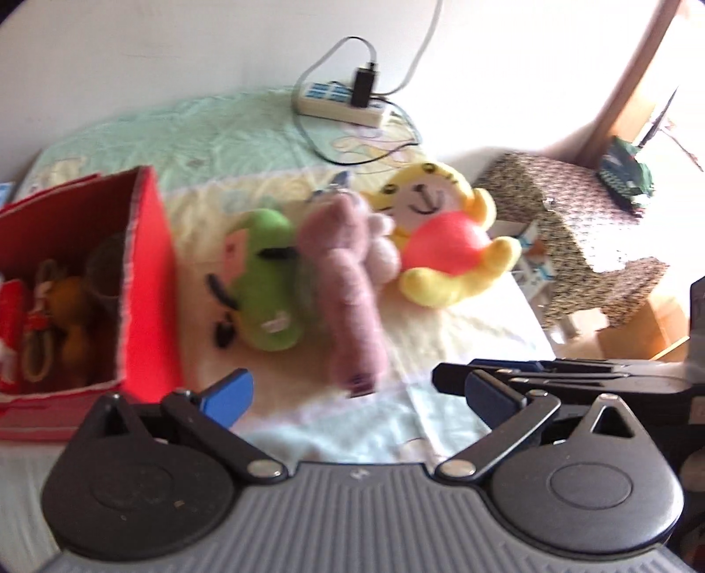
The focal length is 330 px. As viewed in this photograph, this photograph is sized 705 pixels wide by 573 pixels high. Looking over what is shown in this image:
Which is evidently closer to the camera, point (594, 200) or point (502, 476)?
point (502, 476)

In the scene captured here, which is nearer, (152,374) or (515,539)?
(515,539)

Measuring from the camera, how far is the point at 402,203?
1.108ft

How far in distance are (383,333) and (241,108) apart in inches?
19.51

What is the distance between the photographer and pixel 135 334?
0.551 feet

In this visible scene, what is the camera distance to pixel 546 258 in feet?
3.18

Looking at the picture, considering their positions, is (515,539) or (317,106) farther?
(317,106)

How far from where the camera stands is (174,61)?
16.87 inches

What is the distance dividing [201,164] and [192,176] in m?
0.03

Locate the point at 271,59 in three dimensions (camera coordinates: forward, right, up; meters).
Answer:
(0.512, -0.183, 0.462)

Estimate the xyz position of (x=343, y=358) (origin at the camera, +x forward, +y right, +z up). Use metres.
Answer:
(0.236, -0.015, -0.047)

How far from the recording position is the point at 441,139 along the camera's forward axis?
0.84 metres

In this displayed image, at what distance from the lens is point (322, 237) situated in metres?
0.26

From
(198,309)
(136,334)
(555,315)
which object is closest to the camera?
(136,334)

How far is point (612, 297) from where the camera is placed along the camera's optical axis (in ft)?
2.86

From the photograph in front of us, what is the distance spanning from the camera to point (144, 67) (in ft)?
1.33

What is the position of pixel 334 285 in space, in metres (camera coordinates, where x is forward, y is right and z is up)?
(0.238, -0.021, 0.006)

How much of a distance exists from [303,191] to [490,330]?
29.3 cm

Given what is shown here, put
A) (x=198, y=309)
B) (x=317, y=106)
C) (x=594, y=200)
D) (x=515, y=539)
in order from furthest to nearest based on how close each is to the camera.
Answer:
(x=594, y=200) → (x=317, y=106) → (x=198, y=309) → (x=515, y=539)

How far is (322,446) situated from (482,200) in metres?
0.29

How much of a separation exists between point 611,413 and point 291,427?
0.25m

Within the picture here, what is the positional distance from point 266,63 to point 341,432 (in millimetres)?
652

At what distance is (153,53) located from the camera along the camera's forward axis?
392 mm
